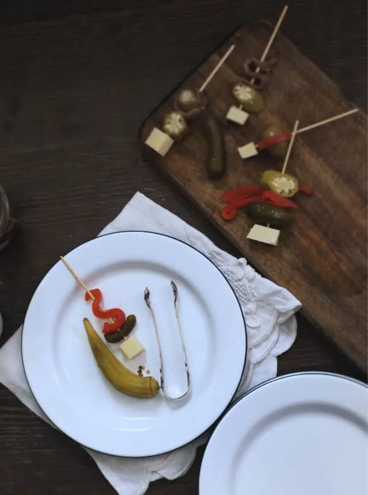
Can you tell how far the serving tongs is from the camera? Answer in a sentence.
The depth at the serving tongs is 33 in.
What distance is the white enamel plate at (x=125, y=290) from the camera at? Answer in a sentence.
The white enamel plate at (x=125, y=290) sits 34 in from the camera.
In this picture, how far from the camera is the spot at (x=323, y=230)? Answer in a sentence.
From the lens, the spot at (x=323, y=230) is about 34 in away.
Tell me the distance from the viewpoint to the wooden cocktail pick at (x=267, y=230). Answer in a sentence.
The distance between the lens and the wooden cocktail pick at (x=267, y=230) is 34 in.
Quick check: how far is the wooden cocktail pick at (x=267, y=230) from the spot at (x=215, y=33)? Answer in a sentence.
A string stretched from the wooden cocktail pick at (x=267, y=230) to the spot at (x=215, y=33) would measure 9 in.
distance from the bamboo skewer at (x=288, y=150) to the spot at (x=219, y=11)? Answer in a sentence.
The straight-line distance between the bamboo skewer at (x=288, y=150) and the spot at (x=219, y=11) is 7 in.
